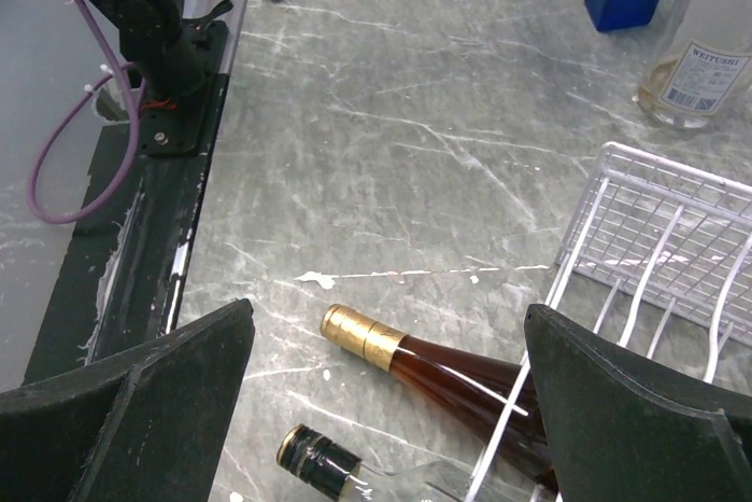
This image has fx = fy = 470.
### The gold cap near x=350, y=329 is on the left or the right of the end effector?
Left

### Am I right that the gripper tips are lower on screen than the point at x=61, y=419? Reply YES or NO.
NO

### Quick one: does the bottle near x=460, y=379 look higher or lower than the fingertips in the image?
Lower

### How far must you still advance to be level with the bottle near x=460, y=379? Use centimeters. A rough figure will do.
Approx. 5 centimeters

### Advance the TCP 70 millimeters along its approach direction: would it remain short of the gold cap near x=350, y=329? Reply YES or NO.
YES

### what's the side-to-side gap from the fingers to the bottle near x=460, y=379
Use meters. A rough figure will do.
0.04 meters to the right

